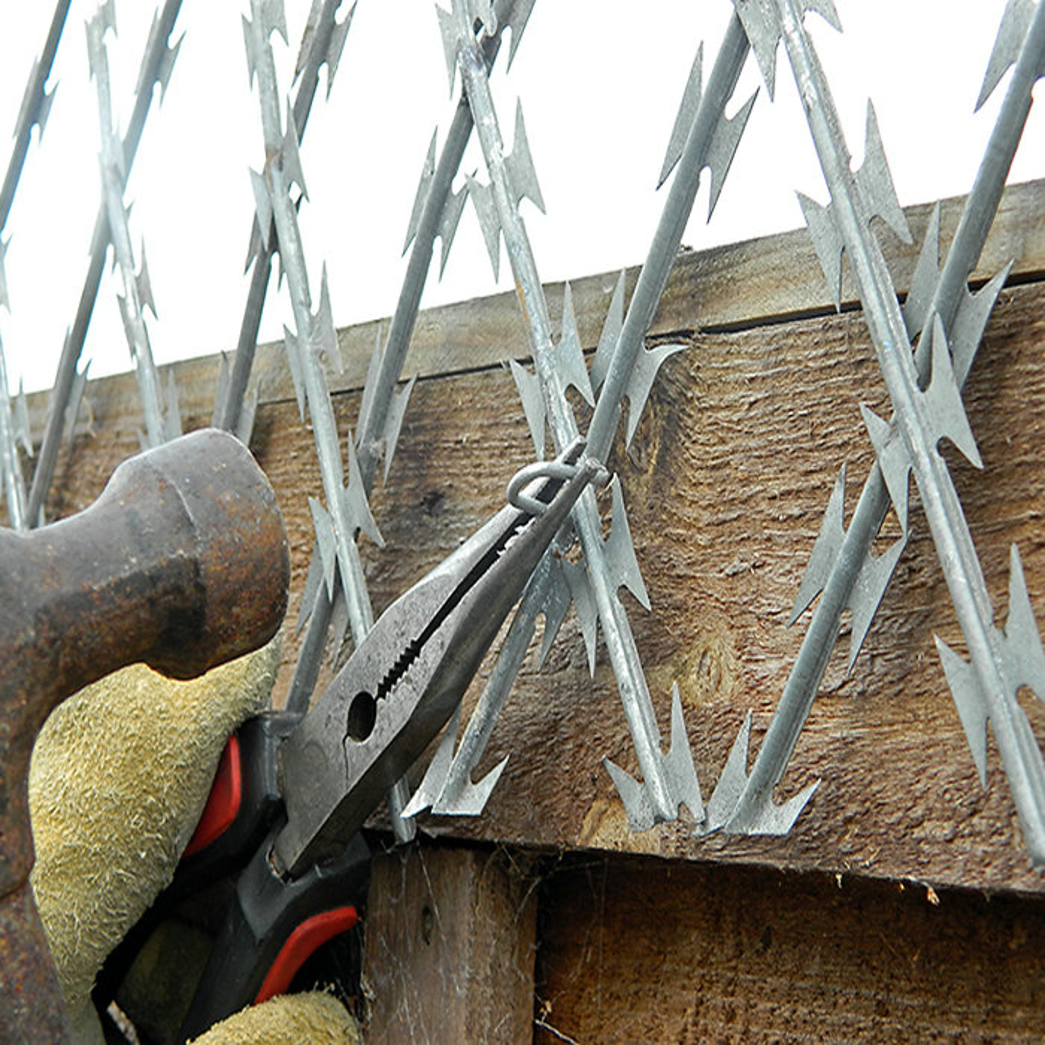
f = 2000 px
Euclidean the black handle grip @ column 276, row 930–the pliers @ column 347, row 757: 35mm
